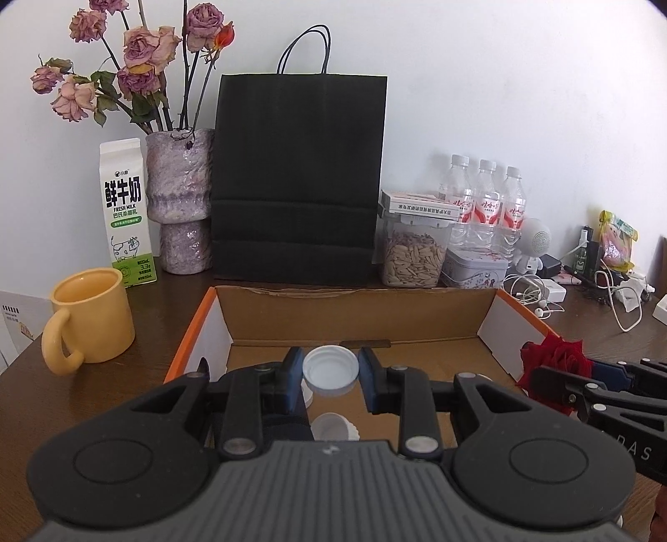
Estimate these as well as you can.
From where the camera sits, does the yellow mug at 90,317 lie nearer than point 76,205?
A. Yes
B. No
A.
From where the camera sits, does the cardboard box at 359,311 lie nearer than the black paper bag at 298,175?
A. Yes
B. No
A.
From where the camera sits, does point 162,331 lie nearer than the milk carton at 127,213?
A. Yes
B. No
A.
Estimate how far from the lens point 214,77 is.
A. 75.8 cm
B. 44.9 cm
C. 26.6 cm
B.
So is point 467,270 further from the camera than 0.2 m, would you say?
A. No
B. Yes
B.
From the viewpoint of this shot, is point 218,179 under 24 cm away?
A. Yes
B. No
B.
